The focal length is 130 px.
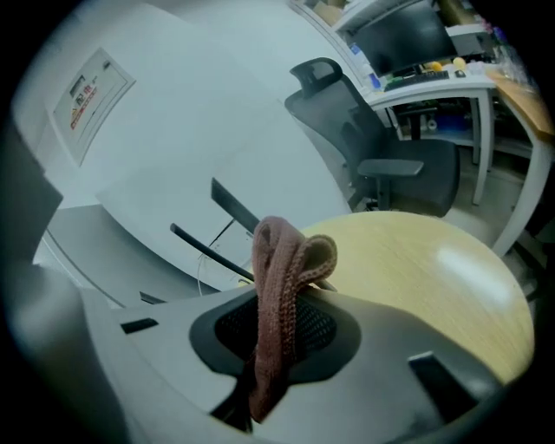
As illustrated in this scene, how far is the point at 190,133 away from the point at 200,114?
8.5 centimetres

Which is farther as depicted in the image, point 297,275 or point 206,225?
point 206,225

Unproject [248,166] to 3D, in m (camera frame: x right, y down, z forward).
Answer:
(-0.122, -0.216, 0.509)

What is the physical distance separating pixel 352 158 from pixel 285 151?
1.104ft

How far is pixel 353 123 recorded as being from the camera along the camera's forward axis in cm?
54.0

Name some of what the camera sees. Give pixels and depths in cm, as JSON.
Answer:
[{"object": "folded brownish-pink cloth", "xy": [279, 294], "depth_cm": 7.0}]

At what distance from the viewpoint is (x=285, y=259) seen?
3.10 inches

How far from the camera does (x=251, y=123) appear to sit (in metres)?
0.456

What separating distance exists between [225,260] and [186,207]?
0.443m

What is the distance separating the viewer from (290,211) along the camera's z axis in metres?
0.640

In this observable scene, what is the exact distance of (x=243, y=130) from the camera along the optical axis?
1.493 feet

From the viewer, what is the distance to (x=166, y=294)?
0.453 metres

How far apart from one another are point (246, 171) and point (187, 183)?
24.3cm

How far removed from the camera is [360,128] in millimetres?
552

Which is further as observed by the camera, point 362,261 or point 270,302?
point 362,261

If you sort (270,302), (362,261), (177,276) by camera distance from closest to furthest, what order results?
1. (270,302)
2. (362,261)
3. (177,276)

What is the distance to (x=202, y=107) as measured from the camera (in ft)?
1.211

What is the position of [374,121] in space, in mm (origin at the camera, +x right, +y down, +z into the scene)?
(571, -576, 561)
